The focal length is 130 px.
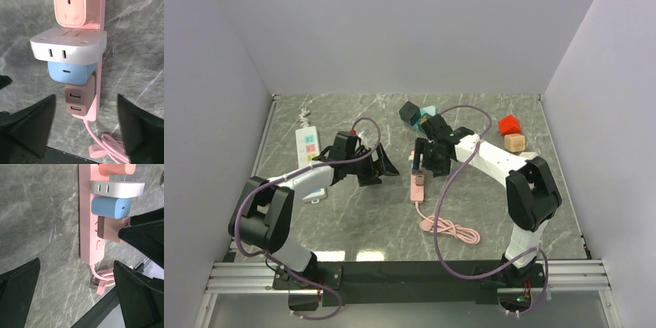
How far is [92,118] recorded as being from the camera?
21.6cm

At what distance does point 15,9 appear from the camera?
20.4 cm

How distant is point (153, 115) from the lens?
85mm

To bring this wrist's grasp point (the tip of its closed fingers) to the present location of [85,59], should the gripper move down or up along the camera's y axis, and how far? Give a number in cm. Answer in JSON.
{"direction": "up", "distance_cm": 3.6}

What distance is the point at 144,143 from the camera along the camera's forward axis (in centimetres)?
6.9

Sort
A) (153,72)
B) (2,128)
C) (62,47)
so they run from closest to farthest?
(2,128), (62,47), (153,72)

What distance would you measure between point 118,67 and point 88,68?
7.5cm

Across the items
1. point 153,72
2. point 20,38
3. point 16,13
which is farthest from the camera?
point 20,38

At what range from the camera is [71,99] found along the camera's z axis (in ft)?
0.49

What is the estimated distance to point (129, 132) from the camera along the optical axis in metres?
0.10

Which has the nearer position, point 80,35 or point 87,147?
point 80,35

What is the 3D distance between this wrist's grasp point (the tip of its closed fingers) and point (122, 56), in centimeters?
8.0

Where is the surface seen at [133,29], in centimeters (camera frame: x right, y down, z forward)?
(6.3, -6.4, 15.9)

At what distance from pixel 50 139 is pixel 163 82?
0.32 m

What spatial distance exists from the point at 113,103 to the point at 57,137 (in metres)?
0.20

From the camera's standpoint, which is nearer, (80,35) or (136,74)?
(80,35)

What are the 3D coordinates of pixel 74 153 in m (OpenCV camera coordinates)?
(-0.020, 0.193, 0.363)

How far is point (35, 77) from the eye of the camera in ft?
0.86

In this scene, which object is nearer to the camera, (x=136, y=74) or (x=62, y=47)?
(x=62, y=47)

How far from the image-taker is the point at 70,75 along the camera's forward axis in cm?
13.8

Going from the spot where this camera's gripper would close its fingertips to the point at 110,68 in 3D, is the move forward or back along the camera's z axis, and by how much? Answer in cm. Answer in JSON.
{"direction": "forward", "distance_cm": 4.7}

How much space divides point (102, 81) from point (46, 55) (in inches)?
4.59

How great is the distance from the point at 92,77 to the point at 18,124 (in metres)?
0.10

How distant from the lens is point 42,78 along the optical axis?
0.26m

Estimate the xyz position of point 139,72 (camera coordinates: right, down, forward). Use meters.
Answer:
(0.080, -0.014, 0.183)

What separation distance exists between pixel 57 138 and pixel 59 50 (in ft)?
0.98

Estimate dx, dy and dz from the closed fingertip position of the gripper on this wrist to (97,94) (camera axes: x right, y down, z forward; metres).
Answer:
(0.018, 0.001, 0.046)
